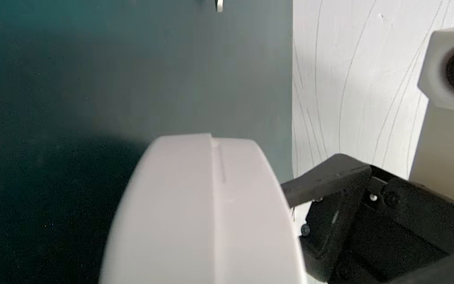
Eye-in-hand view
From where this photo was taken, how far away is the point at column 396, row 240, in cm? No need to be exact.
That's 16 centimetres.
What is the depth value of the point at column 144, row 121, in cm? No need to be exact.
Around 12 centimetres.
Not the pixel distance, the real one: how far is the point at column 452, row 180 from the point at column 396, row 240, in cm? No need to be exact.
Straight line: 4 centimetres.
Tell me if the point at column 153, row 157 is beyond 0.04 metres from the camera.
yes
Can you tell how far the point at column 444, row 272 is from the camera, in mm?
I'd say 102 millimetres.
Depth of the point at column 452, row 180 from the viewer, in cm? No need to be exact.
It's about 15 centimetres away.
